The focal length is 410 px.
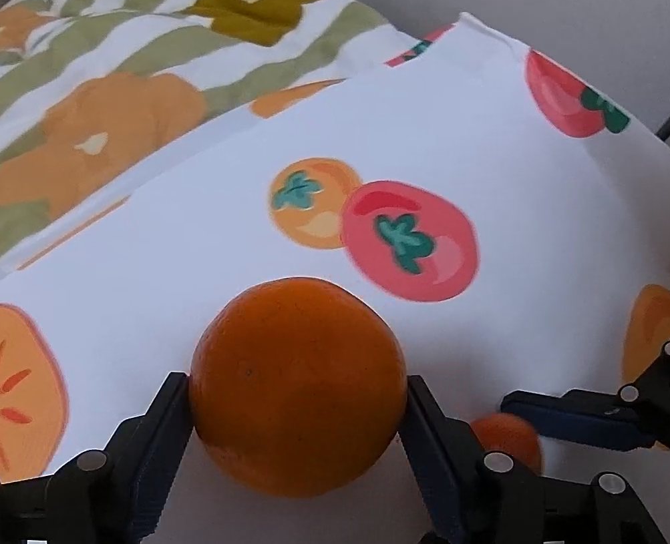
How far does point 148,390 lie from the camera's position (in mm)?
131

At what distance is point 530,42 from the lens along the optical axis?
0.57 metres

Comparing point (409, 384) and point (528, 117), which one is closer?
point (409, 384)

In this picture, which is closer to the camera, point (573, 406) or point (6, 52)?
point (573, 406)

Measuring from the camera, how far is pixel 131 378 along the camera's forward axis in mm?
132

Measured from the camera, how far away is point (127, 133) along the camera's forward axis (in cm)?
40.6

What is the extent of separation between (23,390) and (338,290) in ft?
0.42

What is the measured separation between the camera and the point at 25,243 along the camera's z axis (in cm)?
33.4

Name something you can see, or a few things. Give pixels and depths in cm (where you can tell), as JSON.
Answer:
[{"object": "small orange", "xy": [510, 442]}, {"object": "green-striped flowered quilt", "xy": [33, 89], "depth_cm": 41.2}, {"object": "fruit-print cloth", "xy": [200, 242], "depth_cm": 16.2}]

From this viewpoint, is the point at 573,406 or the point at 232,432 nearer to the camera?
the point at 232,432

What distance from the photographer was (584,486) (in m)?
0.07

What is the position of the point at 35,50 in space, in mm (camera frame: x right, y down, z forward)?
(-454, -352, 442)

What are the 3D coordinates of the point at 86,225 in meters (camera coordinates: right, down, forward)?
(-0.112, -0.022, 0.161)

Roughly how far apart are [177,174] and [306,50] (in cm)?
40.5

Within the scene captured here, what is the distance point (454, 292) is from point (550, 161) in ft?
0.37

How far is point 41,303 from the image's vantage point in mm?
140

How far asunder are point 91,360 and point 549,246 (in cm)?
20.6

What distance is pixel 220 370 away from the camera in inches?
3.79
